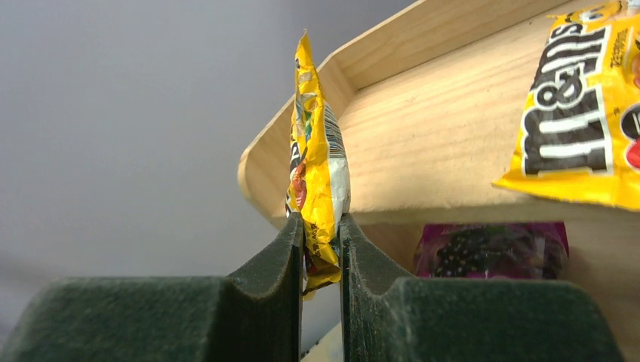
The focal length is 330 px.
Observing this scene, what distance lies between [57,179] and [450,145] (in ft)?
1.95

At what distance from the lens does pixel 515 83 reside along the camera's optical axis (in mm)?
197

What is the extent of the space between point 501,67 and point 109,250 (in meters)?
0.64

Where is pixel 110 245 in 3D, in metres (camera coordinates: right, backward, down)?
(-0.376, -0.566, 0.103)

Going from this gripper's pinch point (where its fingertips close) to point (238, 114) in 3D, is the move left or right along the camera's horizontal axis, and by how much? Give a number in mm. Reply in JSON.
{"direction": "left", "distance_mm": 151}

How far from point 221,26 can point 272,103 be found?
0.14 meters

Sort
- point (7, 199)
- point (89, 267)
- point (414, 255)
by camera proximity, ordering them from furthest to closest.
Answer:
point (89, 267), point (7, 199), point (414, 255)

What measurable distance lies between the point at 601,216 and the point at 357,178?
0.14m

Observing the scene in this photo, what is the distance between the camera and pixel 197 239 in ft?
1.98

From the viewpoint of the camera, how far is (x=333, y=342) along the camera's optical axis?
70.3 centimetres

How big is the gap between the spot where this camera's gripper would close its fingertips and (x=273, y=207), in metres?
0.15

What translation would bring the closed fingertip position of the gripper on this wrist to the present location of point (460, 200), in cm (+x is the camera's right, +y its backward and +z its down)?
(6.7, -0.9, -0.9)

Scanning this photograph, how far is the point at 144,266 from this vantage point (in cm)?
59.0

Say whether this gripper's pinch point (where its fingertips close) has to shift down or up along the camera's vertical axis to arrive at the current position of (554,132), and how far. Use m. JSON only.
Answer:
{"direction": "up", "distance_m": 0.036}

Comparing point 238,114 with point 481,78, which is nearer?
point 481,78

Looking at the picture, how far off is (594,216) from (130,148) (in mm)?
594

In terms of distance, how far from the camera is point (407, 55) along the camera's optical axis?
314 millimetres

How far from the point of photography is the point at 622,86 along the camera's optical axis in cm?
11.1

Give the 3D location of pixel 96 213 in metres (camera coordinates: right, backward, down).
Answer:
(-0.386, -0.546, 0.044)

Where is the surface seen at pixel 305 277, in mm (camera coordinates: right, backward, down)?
(-8, -126, 35)

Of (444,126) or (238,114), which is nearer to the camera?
(444,126)

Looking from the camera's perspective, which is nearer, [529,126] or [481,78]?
[529,126]

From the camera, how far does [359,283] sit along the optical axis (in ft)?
0.23

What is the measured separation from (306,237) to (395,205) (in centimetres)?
7.3

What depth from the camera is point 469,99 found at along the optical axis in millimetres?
218

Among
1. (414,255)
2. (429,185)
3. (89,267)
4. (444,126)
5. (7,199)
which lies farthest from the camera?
(89,267)

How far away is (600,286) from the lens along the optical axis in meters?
0.28
